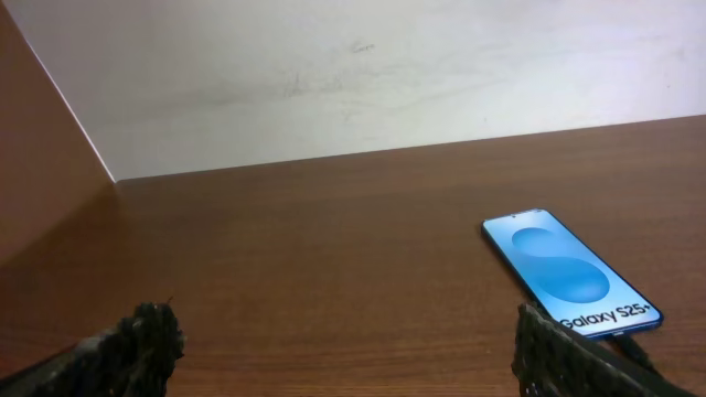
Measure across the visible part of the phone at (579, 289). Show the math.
Actual span ≈ 15.7 cm
Edges: (498, 217), (626, 332)
Span in pixels = √((626 - 498)² + (332 - 217)²) = 172 px
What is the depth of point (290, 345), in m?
0.30
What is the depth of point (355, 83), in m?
0.57
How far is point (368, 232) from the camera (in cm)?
42.4
